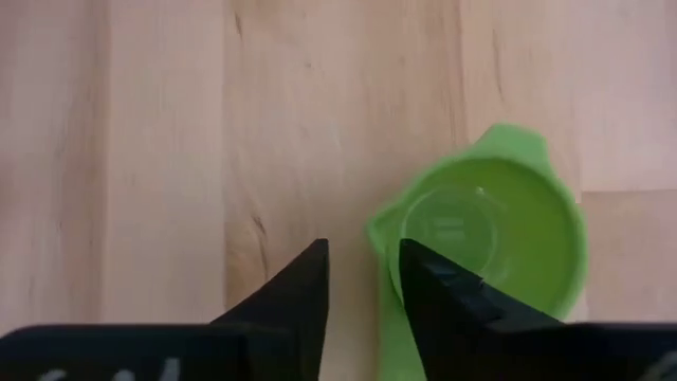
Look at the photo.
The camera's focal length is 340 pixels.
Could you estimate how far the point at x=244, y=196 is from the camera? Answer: 12.0 cm
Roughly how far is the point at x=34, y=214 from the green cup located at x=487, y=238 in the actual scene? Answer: 15.4 cm
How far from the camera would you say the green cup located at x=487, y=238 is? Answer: 12.1 cm
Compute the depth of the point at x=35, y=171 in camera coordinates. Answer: 11.3 cm
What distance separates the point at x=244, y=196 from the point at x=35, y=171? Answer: 6.9 cm
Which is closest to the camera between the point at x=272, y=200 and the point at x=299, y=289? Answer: the point at x=299, y=289
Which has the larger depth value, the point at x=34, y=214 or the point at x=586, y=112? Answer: the point at x=586, y=112
